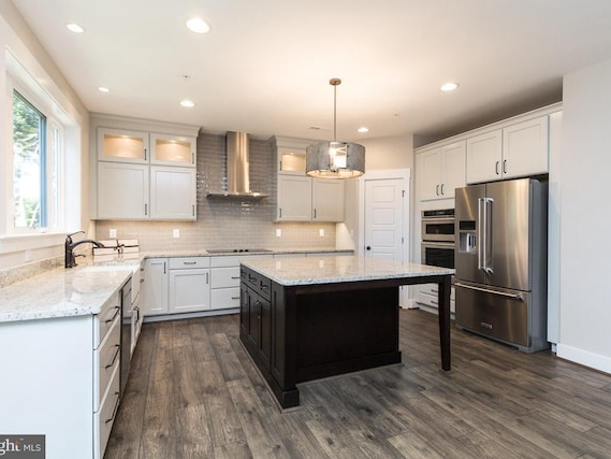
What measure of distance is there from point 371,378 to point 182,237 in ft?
11.2

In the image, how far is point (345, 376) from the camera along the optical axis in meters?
2.73

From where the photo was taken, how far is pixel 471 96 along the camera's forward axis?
3.50 metres

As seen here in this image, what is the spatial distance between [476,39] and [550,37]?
0.53 m

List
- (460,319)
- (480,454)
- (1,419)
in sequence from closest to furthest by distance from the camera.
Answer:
(1,419), (480,454), (460,319)

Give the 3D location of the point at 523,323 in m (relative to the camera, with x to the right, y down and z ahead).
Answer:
(2.12, 0.91, 3.20)

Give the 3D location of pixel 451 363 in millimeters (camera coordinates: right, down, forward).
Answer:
(1300, 1192, 2945)

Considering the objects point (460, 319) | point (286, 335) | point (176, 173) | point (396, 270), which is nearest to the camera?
point (286, 335)

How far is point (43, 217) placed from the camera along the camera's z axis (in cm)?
305

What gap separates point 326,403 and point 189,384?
3.56ft

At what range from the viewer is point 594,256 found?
9.27ft

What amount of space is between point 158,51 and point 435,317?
4281 mm

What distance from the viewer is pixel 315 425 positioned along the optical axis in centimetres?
207

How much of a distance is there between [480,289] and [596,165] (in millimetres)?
1556

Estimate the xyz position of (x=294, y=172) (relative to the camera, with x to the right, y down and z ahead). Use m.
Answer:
(-0.16, -0.88, 5.20)

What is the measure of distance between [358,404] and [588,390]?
176 centimetres

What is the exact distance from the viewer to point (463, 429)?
6.53ft

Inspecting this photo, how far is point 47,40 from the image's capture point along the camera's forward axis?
8.36 ft

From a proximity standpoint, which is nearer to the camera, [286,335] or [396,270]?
[286,335]

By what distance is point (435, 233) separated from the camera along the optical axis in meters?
4.52

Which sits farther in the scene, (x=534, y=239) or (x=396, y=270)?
(x=534, y=239)

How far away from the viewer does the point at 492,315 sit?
3.48m
